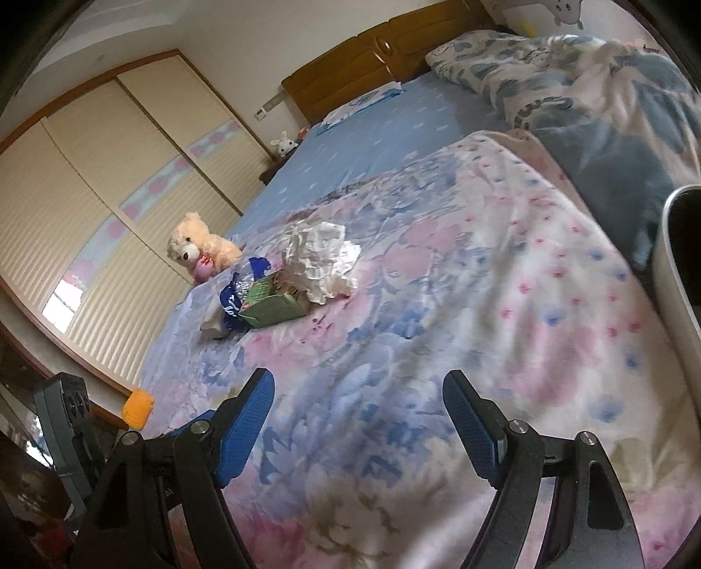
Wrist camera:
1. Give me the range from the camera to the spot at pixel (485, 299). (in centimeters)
The spot at pixel (485, 299) sits about 15.6 centimeters away.
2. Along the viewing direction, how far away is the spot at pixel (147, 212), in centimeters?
Maybe 125.1 centimeters.
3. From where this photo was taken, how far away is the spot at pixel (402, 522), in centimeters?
Depth: 10.1 centimeters.
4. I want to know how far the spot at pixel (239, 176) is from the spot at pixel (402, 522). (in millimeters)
Looks like 2438 millimeters.
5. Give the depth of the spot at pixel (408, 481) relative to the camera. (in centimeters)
I'd say 11.6 centimeters.
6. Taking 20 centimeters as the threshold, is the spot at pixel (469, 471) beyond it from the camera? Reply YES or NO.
NO
